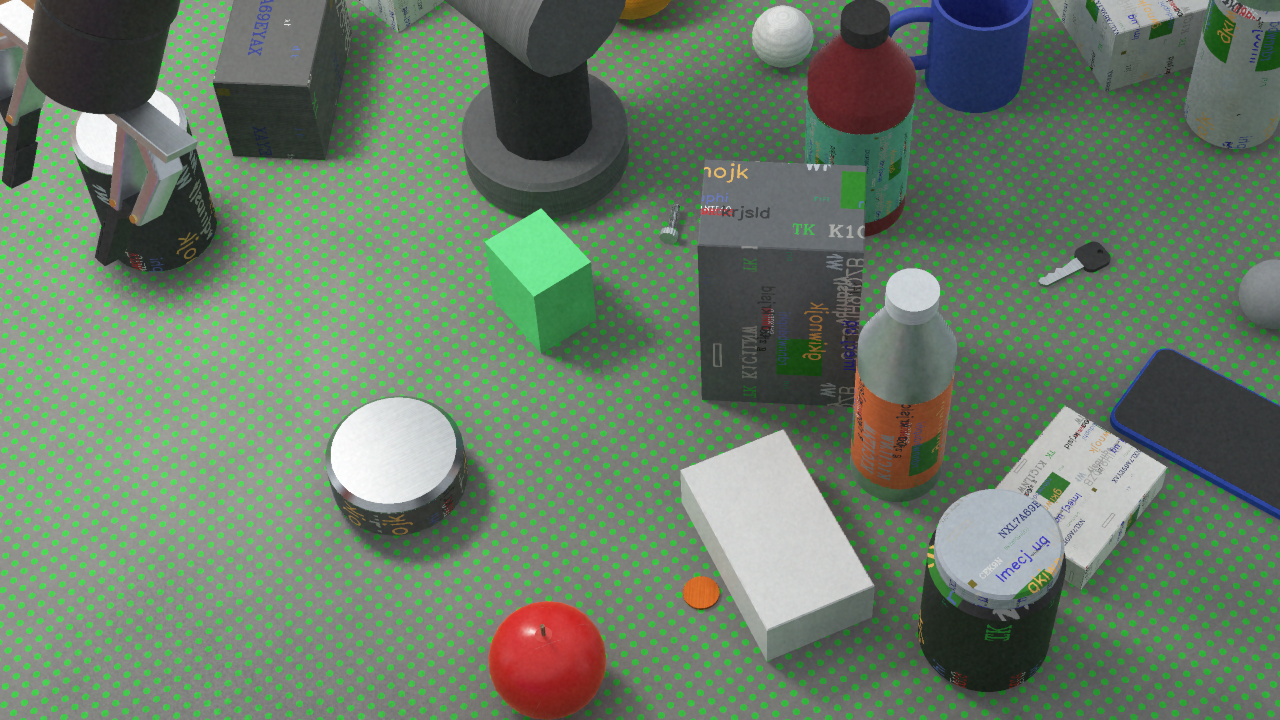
the bottle seen at (903, 391) depth (from camera) = 1.32 meters
measured depth of the block seen at (541, 280) = 1.45 meters
distance from camera to the can seen at (396, 465) = 1.41 meters
depth of the surface at (321, 124) = 1.58 meters
estimated depth of the box seen at (780, 281) = 1.36 meters
camera range to the surface at (484, 262) = 1.54 meters
distance between the block seen at (541, 280) and the can seen at (396, 465) = 0.15 meters
